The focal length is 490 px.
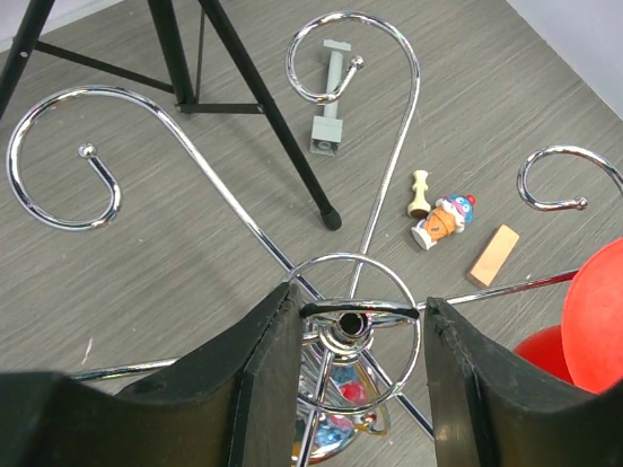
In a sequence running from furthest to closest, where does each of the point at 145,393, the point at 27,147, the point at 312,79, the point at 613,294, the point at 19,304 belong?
the point at 312,79, the point at 27,147, the point at 19,304, the point at 613,294, the point at 145,393

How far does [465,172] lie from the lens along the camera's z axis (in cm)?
56.4

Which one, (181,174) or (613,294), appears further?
(181,174)

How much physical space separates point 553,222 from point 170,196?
0.433 meters

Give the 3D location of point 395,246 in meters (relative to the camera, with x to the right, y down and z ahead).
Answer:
(0.093, 0.014, 0.525)

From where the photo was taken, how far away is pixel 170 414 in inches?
1.77

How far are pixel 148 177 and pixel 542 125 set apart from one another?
1.560 ft

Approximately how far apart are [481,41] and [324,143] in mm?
281

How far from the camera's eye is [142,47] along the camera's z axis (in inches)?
23.15

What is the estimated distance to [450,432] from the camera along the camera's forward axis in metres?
0.085

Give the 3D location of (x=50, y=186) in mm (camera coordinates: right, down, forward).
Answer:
(-257, -46, 523)

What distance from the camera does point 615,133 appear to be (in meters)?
0.603

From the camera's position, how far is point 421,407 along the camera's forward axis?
46.8cm

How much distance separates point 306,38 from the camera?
2.003ft

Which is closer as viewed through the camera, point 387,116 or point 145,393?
point 145,393

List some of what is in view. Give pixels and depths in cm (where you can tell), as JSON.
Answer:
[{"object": "wooden block", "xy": [493, 255], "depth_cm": 51.5}, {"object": "wine glass rack", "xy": [350, 325]}]

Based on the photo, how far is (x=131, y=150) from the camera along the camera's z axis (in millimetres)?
543

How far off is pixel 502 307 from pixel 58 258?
1.482 feet
